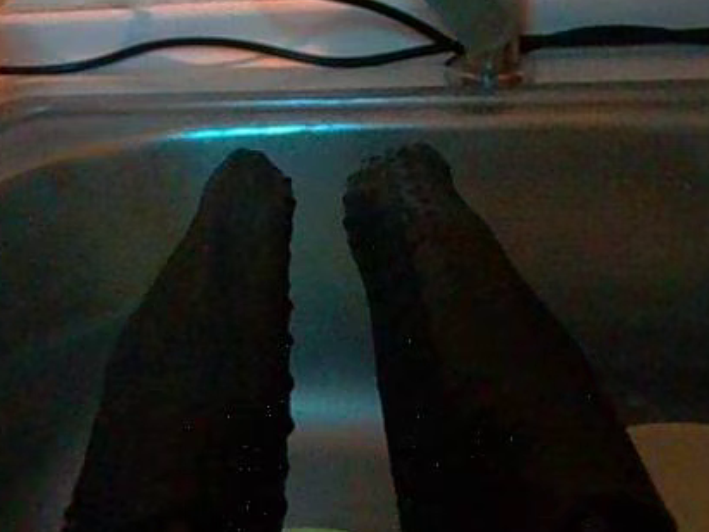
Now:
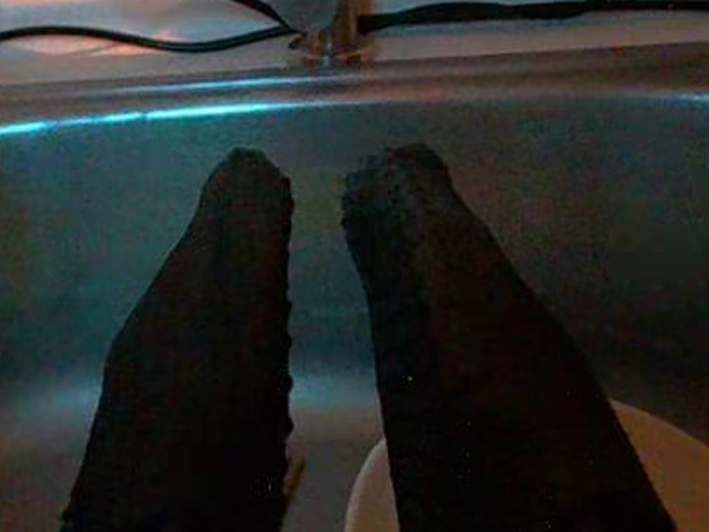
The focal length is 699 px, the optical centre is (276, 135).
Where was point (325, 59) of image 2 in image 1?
[485, 79]
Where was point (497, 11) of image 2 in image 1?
[663, 35]
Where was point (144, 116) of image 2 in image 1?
[307, 130]
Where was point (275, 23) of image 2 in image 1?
[430, 41]
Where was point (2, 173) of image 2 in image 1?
[166, 180]
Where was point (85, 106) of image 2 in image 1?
[247, 117]
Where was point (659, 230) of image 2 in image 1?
out of view
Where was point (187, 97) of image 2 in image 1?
[350, 113]
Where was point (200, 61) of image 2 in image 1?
[353, 76]
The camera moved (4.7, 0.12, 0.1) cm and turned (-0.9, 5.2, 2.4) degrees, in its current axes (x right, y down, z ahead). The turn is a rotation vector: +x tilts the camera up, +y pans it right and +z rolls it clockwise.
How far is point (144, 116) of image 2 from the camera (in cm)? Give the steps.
In image 1: (307, 130)
Lens distortion: small
Corrected for the turn = (307, 130) rotated by (0.9, -5.2, -2.4) degrees = (243, 119)
Shift in x = 243 - 144 = 99 px
Pixels from centre = 243 - 276 = -33 px
Depth = (focal length * move right - pixels from centre * move ahead) / shift = (699 * 4.7 - (-33) * 0.1) / 99 = (3285.3 - (-3.3)) / 99 = 3288.6 / 99 = 33.2 cm
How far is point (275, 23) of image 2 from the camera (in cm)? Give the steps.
In image 1: (430, 41)
Lens distortion: small
Corrected for the turn = (430, 41) rotated by (0.9, -5.2, -2.4) degrees = (361, 26)
Shift in x = 361 - 275 = 86 px
Pixels from centre = 361 - 276 = 85 px
Depth = (focal length * move right - pixels from centre * move ahead) / shift = (699 * 4.7 - 85 * 0.1) / 86 = (3285.3 - 8.5) / 86 = 3276.8 / 86 = 38.1 cm
